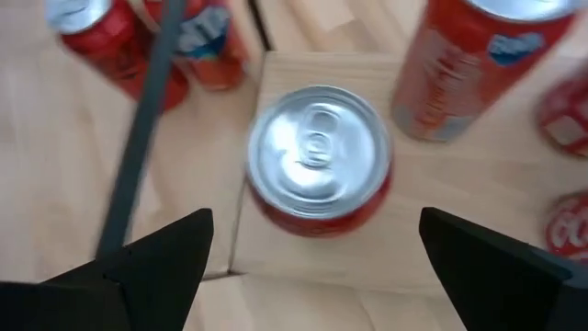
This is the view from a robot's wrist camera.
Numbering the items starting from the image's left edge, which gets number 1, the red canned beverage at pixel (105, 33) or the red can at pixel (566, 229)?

the red canned beverage

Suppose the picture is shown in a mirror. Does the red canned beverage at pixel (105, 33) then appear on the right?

yes

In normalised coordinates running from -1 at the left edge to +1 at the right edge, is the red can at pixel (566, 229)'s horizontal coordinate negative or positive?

positive

